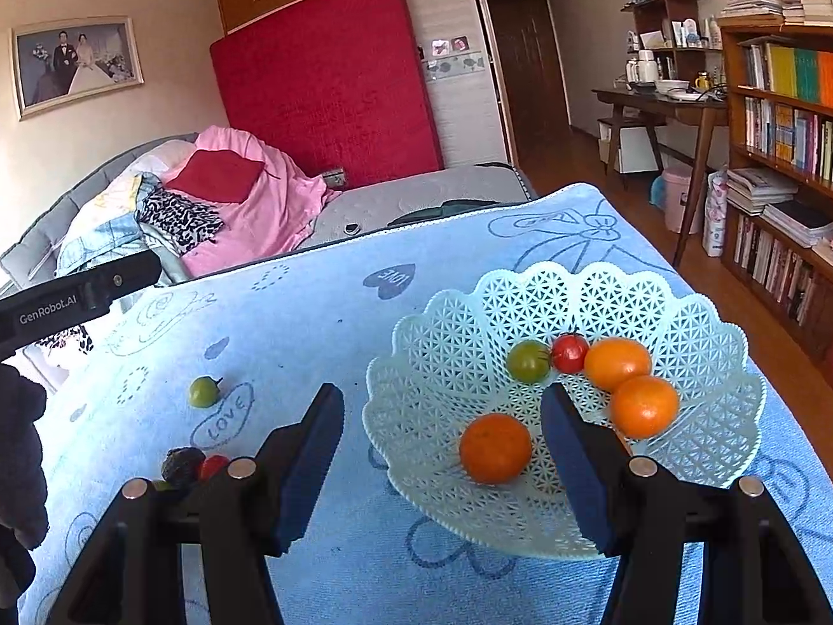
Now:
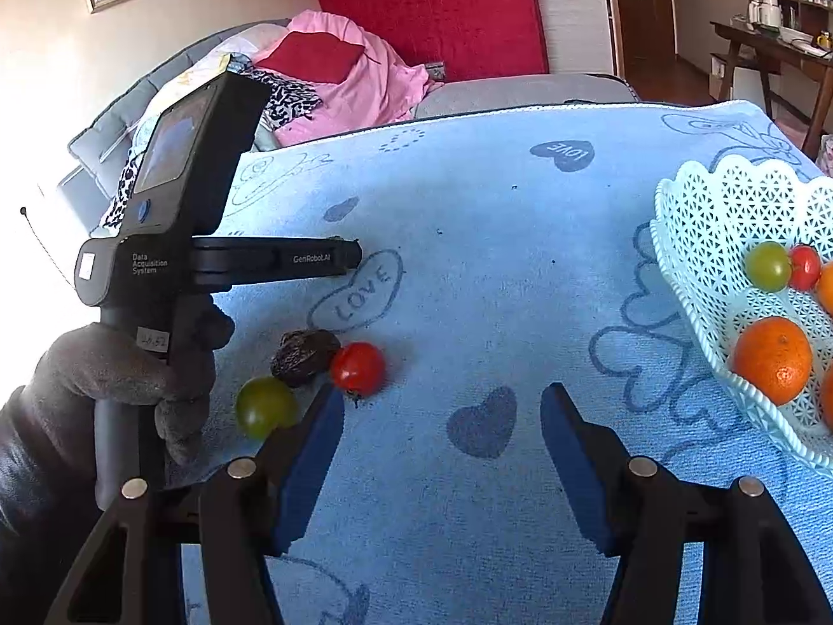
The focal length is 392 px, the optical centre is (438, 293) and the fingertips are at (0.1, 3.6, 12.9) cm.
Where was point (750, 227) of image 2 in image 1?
[518, 328]
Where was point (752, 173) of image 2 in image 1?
[517, 280]
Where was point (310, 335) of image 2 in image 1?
[184, 451]
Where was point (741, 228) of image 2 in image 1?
[507, 332]
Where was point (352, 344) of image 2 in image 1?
[212, 457]
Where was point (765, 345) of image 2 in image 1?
[471, 441]
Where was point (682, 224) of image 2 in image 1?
[433, 345]
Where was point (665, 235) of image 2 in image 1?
[403, 362]
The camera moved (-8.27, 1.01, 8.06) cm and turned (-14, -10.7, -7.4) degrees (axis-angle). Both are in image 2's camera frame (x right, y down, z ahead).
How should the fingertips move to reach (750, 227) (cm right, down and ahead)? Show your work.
Match in image 1: (518, 328)
Lens distortion: too large to triangulate
Depth by eye ≈ 18.3 cm
Right of the camera ≈ 19.3 cm
Down from the camera ≈ -4.0 cm
From the fingertips = (right, down, depth) − fingertips = (19.3, -4.0, 18.3) − (0.1, 3.6, 12.9) = (19.2, -7.6, 5.4) cm
Between the fingers? no
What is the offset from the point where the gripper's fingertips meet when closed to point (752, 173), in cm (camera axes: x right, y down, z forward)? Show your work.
Match in image 1: (517, 280)
Lens distortion: too large to triangulate
Depth by eye ≈ 17.8 cm
Right of the camera ≈ 19.7 cm
Down from the camera ≈ -7.5 cm
From the fingertips = (right, down, depth) − fingertips = (19.7, -7.5, 17.8) − (0.1, 3.6, 12.9) = (19.6, -11.1, 4.9) cm
Between the fingers? no
